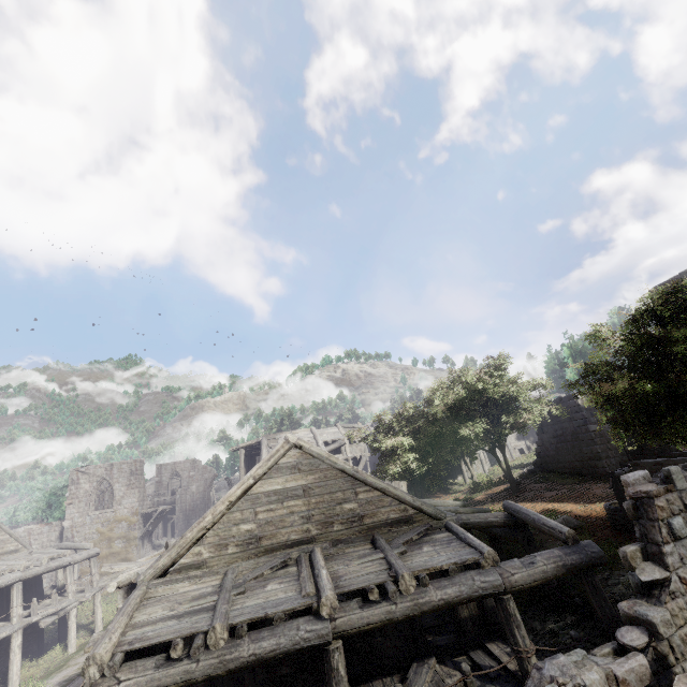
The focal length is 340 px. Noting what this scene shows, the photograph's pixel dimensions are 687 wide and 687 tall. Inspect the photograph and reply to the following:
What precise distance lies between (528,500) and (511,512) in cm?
915

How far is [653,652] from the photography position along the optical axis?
6156mm

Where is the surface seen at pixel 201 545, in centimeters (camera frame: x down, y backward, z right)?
(561, -952, -394)

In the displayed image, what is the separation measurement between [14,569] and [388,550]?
21.1 meters

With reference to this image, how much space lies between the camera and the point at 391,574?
317 inches

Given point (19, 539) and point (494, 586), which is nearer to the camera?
point (494, 586)

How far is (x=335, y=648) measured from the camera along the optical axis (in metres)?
7.00

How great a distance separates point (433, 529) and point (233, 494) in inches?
237

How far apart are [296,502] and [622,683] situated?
7.57 metres

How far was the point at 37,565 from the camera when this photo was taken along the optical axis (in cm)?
1931

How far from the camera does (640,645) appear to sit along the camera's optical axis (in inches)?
245

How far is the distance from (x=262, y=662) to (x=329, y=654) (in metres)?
1.32

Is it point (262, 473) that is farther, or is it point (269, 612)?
point (262, 473)

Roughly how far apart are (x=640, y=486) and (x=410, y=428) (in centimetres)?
1624

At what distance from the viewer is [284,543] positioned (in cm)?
981

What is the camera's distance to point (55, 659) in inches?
767

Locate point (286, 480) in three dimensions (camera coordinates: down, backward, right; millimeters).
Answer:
(4121, -10344, -1729)

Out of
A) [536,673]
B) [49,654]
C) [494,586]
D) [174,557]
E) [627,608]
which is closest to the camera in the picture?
[536,673]

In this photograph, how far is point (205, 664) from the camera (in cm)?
669

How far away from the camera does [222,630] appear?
6953 millimetres

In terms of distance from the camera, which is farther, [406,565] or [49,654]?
[49,654]

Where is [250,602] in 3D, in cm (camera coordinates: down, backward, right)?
(580, -769, -208)

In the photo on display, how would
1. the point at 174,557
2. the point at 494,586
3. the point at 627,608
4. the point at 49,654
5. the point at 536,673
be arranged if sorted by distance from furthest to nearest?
1. the point at 49,654
2. the point at 174,557
3. the point at 494,586
4. the point at 627,608
5. the point at 536,673
